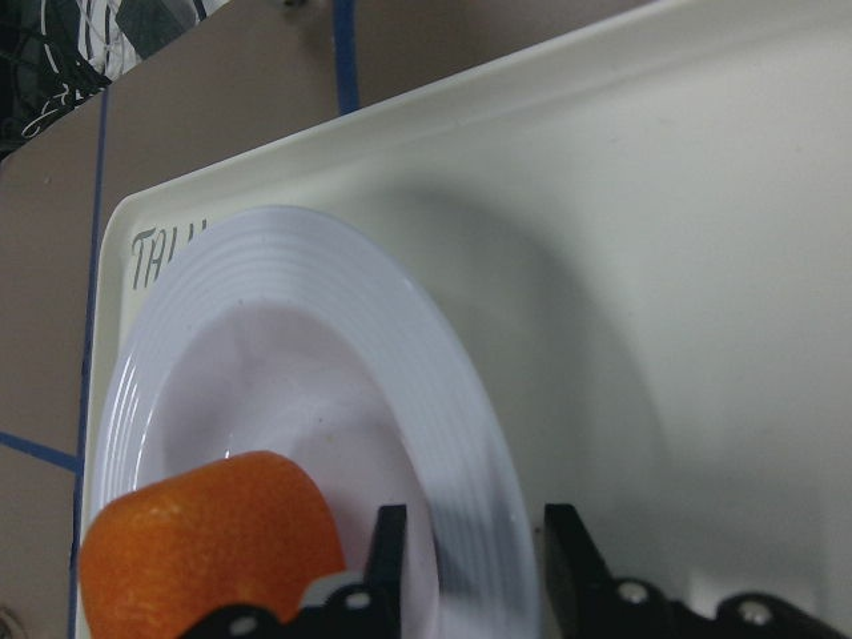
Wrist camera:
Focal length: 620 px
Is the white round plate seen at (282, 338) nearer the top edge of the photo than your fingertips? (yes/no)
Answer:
Yes.
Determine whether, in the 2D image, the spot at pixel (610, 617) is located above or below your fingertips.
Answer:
In the 2D image, the spot at pixel (610, 617) is below the fingertips.
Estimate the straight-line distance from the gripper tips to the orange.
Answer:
6.2 cm in a straight line.
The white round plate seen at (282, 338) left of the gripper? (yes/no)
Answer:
Yes.
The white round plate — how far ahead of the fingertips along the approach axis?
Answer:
The white round plate: 5.1 cm.
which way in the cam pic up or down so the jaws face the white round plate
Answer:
Up, as the camera sees it.
